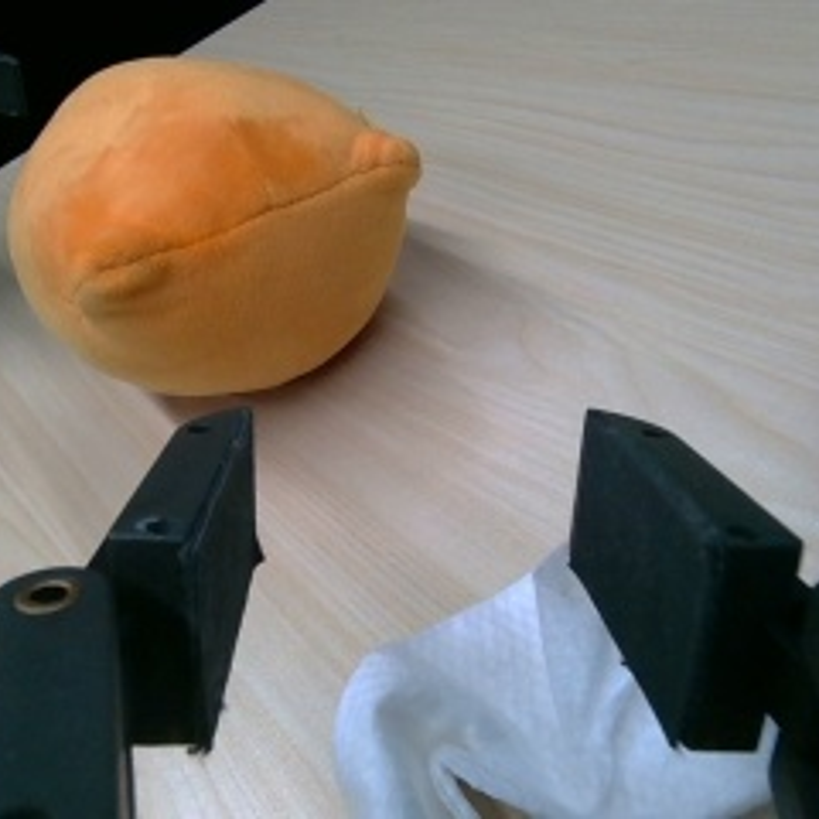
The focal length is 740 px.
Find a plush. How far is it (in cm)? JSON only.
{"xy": [206, 223], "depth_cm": 20.1}
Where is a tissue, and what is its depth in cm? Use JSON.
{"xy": [493, 718], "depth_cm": 15.8}
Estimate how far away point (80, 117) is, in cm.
22.1
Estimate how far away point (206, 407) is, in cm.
28.0
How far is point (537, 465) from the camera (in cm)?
21.0
